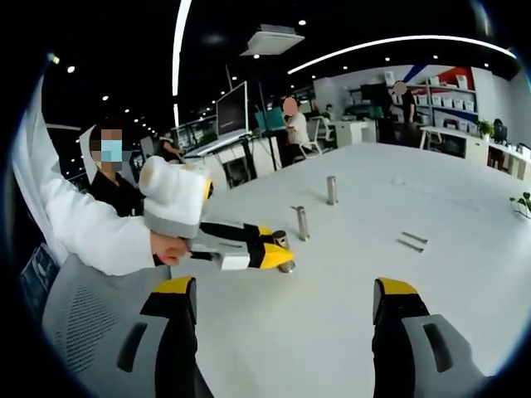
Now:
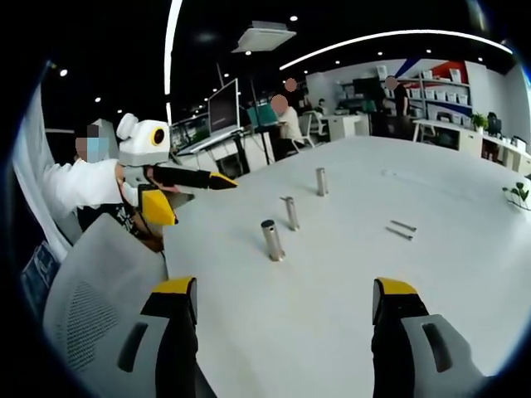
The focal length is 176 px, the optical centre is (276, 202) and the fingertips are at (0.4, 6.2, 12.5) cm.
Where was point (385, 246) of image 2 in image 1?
[396, 258]
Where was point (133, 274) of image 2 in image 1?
[136, 278]
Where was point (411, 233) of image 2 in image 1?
[422, 245]
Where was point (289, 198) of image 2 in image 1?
[300, 207]
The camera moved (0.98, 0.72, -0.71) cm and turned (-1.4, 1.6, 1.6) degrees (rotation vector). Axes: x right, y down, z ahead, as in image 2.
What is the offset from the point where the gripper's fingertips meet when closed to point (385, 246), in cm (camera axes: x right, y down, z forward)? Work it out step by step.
Same point in image 1: (396, 258)
Lens distortion: too large to triangulate
Estimated depth ≈ 22.5 cm
Right of the camera ≈ 16.7 cm
Down from the camera ≈ 6.6 cm
Offset = (right, down, depth) - fingertips = (16.7, 6.6, 22.5) - (0.4, 6.2, 12.5) = (16.3, 0.4, 10.0) cm
If I closed now, would that point be between the fingertips? no
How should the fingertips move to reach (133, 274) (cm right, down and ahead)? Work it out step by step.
Same point in image 1: (136, 278)
Lens distortion: too large to triangulate
Estimated depth ≈ 20.8 cm
Right of the camera ≈ -24.3 cm
Down from the camera ≈ 12.3 cm
Offset = (right, down, depth) - fingertips = (-24.3, 12.3, 20.8) - (0.4, 6.2, 12.5) = (-24.7, 6.1, 8.3) cm
If I closed now, would that point be between the fingertips? no
